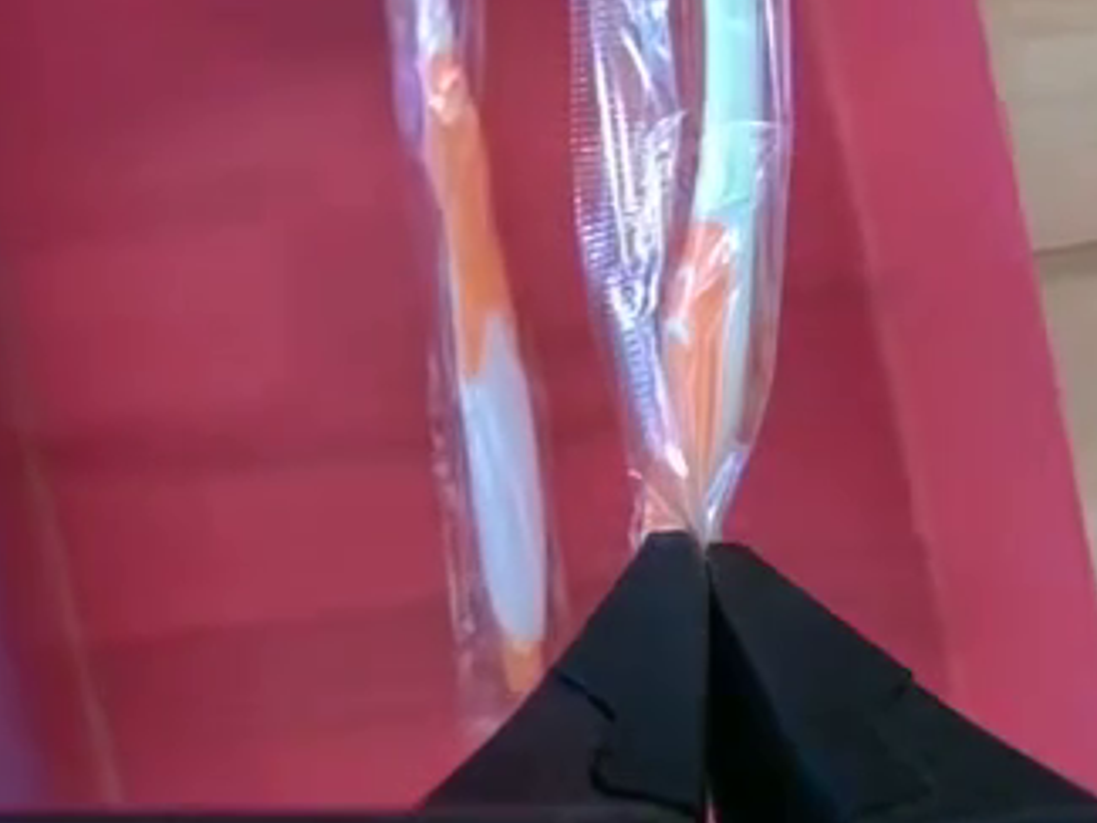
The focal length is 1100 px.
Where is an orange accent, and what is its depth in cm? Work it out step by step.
Pixel: (457, 153)
Endpoints: (440, 55), (485, 335)
Apparent span = sqrt((485 - 440)**2 + (335 - 55)**2) = 284 px
Physical span ~ 5.2 cm
Depth = focal length * physical span / apparent span = 1100 * 5.2 / 284 = 20.1 cm
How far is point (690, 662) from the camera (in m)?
0.078
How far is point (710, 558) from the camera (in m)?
0.102
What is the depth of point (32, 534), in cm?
21.2
